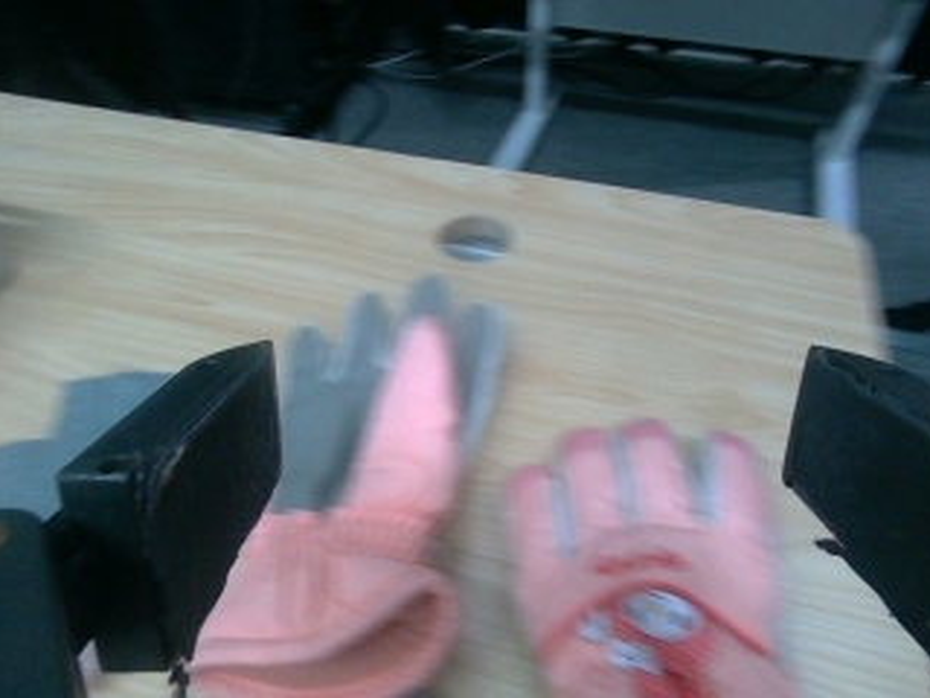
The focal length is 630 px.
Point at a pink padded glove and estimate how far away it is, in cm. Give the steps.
Position in the image: (643, 586)
Edge pixels: (515, 587), (771, 551)
Size in the image = sqrt((771 - 515)^2 + (587 - 551)^2) = 259 px
True size: about 9.6 cm
Distance from the camera = focal length * true size / size in the image = 630 * 9.6 / 259 = 23.4 cm
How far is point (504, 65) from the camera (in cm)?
193.5
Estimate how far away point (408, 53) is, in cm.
196.6
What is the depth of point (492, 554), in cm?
28.1
